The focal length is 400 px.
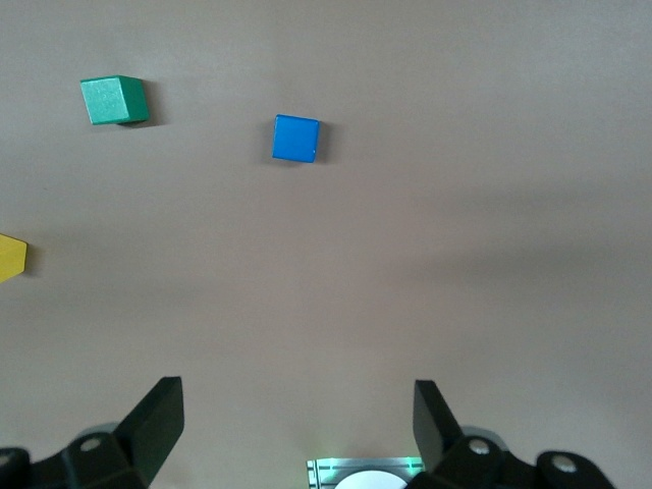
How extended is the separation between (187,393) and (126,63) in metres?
0.488

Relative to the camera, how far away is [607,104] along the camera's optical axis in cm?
47.5

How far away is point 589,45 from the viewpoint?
457 millimetres

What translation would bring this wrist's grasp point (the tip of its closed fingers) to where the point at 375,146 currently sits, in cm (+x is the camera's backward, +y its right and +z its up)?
(-33.9, 7.0, 18.7)

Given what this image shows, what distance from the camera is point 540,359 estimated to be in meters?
0.587

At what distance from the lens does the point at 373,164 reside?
0.510 metres

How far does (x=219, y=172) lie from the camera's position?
521mm

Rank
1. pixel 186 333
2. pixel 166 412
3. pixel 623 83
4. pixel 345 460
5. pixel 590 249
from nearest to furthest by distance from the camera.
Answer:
pixel 166 412 → pixel 623 83 → pixel 590 249 → pixel 186 333 → pixel 345 460

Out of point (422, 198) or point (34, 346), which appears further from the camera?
point (34, 346)

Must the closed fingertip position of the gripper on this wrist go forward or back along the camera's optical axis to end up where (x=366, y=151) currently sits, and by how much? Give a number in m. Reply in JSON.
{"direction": "forward", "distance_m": 0.341}

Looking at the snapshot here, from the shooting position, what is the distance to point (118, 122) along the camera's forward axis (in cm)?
46.4

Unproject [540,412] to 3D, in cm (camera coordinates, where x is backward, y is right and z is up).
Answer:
(-61.6, 33.4, -26.2)

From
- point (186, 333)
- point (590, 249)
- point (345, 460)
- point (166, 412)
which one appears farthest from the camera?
point (345, 460)

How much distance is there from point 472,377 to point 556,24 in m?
0.484

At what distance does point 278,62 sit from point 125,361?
50.1cm

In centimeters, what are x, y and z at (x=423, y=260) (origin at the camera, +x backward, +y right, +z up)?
(-54.7, 13.1, -2.0)

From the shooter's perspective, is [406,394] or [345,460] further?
[345,460]

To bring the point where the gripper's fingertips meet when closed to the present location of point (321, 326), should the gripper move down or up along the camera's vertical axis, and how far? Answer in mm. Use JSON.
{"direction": "down", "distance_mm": 59}

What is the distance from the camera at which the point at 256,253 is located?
0.553 meters

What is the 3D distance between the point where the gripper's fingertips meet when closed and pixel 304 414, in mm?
518

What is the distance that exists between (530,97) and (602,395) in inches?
18.35

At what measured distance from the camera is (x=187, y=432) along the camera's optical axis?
2.155 ft

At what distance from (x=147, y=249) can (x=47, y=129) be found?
19.8cm

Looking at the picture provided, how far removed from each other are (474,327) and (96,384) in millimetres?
603

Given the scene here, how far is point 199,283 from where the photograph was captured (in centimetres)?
57.1

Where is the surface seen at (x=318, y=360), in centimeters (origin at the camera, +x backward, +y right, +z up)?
(-60.3, -1.6, -17.5)
